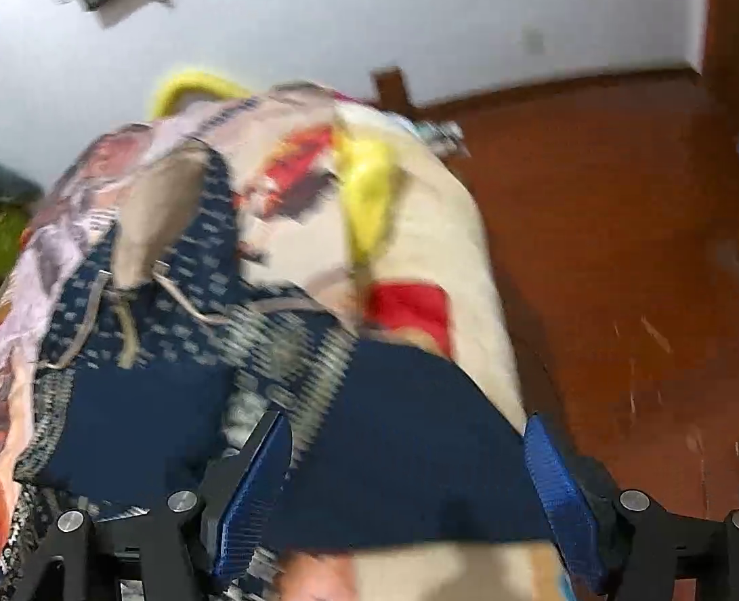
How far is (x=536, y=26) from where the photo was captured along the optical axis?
123.4 centimetres

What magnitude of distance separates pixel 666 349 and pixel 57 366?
109.0 centimetres

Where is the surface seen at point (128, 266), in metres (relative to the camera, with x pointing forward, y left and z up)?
(0.398, 0.263, 0.037)

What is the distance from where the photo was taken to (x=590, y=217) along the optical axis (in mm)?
1016

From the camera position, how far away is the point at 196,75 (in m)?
1.235

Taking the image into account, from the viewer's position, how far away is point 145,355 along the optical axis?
35.6 cm

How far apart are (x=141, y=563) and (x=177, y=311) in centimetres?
34.3

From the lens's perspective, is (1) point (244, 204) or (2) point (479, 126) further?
(2) point (479, 126)

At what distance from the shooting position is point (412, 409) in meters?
0.245

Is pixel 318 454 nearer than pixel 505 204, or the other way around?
pixel 318 454

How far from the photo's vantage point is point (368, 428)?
0.237 meters

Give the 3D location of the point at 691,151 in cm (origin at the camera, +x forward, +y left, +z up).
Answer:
(104.7, -109.2, 52.7)

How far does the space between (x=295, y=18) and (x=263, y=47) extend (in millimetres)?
153

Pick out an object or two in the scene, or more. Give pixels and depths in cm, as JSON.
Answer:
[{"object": "hoodie", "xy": [403, 459], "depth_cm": 22.4}]

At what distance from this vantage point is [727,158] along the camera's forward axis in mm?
979

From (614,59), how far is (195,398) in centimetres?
191.2

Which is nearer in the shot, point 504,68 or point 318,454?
point 318,454

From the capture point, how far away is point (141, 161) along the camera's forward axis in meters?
0.657
